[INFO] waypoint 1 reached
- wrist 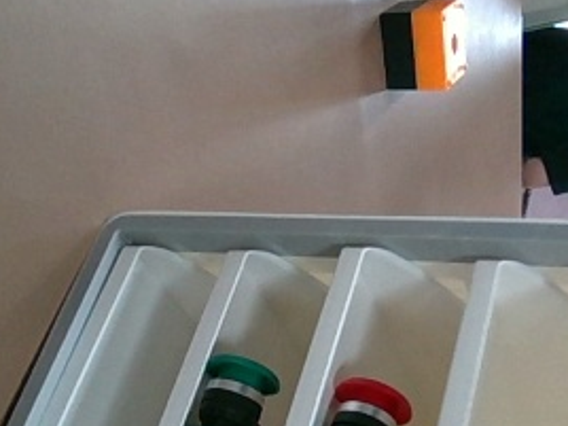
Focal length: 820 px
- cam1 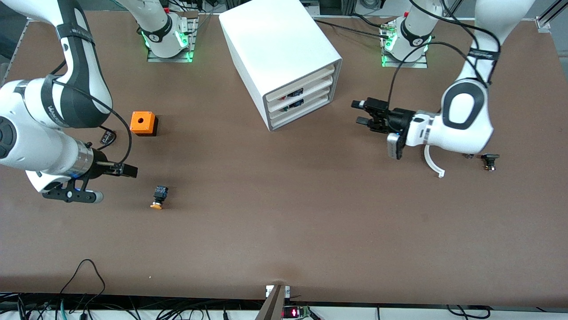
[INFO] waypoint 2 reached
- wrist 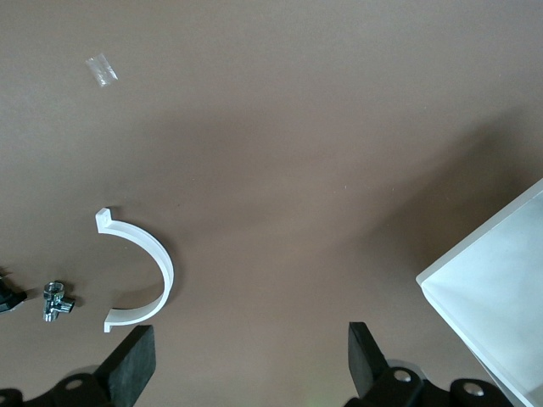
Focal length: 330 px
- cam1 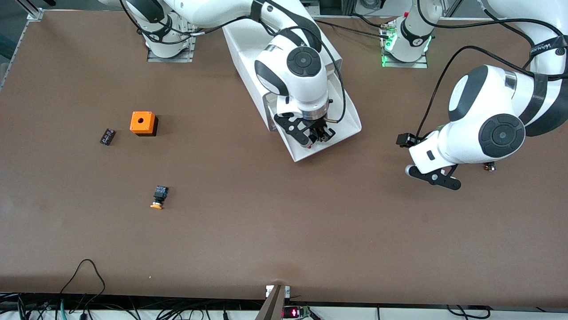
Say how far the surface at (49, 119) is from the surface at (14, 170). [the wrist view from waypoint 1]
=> 3.6 cm.
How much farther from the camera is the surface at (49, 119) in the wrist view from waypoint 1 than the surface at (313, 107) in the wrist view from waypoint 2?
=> 5.8 cm.
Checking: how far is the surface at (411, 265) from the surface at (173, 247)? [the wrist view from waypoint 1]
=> 13.5 cm.
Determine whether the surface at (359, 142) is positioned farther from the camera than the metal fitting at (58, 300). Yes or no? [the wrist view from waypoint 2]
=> No.
